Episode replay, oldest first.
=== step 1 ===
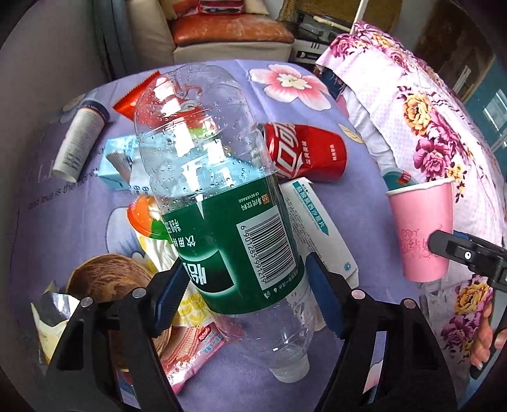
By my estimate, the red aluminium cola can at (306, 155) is 0.18m from the camera.
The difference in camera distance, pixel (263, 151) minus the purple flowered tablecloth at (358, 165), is -0.14m.
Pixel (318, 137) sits 0.18m from the camera.
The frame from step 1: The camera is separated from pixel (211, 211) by 0.08m.
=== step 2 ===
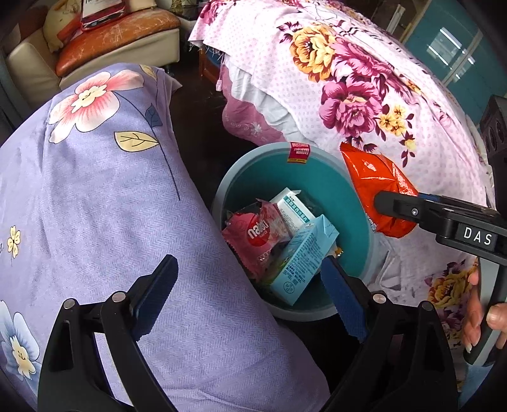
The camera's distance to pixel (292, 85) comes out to 0.33m.
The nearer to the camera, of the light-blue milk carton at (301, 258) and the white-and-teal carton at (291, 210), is the light-blue milk carton.
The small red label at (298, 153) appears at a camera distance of 0.27m.
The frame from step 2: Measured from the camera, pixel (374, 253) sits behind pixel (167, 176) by 0.07m.
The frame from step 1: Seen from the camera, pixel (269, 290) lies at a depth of 0.09m.
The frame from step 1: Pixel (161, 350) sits 0.11m from the camera.
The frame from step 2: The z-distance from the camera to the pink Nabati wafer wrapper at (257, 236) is 0.21m.
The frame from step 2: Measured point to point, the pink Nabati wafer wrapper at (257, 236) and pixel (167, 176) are 0.11m apart.
